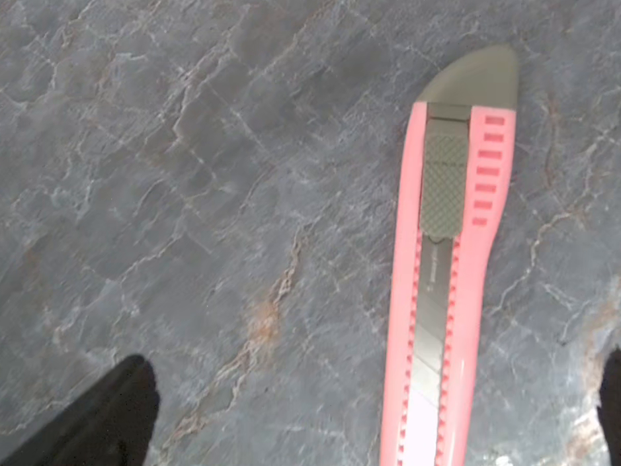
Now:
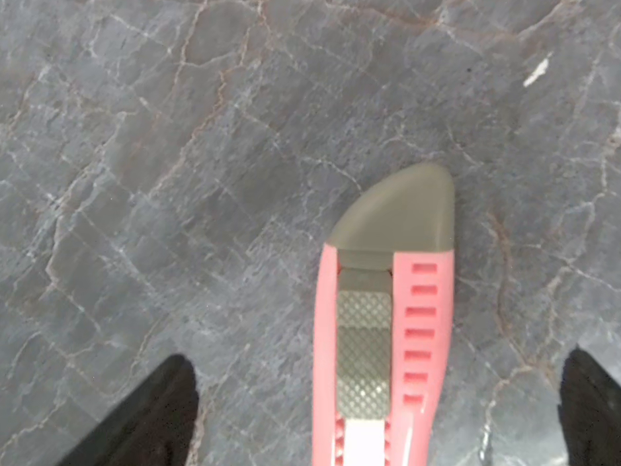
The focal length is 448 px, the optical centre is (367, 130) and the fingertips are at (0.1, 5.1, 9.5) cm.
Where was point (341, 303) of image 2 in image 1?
[427, 143]
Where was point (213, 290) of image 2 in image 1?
[313, 148]
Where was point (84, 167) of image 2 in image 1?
[211, 47]
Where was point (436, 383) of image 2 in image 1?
[498, 212]
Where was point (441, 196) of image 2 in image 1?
[510, 69]
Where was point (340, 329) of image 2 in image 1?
[426, 164]
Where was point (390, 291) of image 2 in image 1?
[467, 136]
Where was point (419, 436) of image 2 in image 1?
[482, 251]
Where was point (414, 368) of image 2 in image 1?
[482, 197]
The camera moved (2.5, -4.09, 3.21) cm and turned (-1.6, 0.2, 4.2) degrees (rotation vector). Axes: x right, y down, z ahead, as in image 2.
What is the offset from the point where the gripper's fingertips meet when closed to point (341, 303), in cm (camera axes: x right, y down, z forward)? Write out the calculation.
In image 1: (427, 143)
Lens distortion: small
Corrected for the turn = (427, 143) rotated by (1.6, -0.2, -4.2) degrees = (426, 126)
Parallax in y = 126 - 303 = -177 px
Pixels from centre = 126 - 130 = -4 px
Depth = (focal length * move down - pixels from centre * move ahead) / parallax = (448 * (-4.09) - (-4) * 3.21) / (-177) = (-1832.32 - (-12.84)) / (-177) = -1819.48 / (-177) = 10.3 cm
Right of the camera ≈ -0.6 cm
Down from the camera ≈ 3.7 cm
From the fingertips = (right, down, depth) - fingertips = (-0.6, 3.7, 10.3) - (0.1, 5.1, 9.5) = (-0.7, -1.4, 0.8) cm
Between the fingers? maybe
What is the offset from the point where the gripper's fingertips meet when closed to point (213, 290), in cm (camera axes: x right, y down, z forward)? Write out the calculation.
In image 1: (313, 148)
Lens distortion: small
Corrected for the turn = (313, 148) rotated by (1.6, -0.2, -4.2) degrees = (312, 139)
Parallax in y = 139 - 290 = -151 px
Pixels from centre = 139 - 130 = 9 px
Depth = (focal length * move down - pixels from centre * move ahead) / parallax = (448 * (-4.09) - 9 * 3.21) / (-151) = (-1832.32 - 28.89) / (-151) = -1861.21 / (-151) = 12.3 cm
Right of the camera ≈ -4.3 cm
Down from the camera ≈ 4.1 cm
From the fingertips = (right, down, depth) - fingertips = (-4.3, 4.1, 12.3) - (0.1, 5.1, 9.5) = (-4.4, -1.0, 2.8) cm
Between the fingers? no
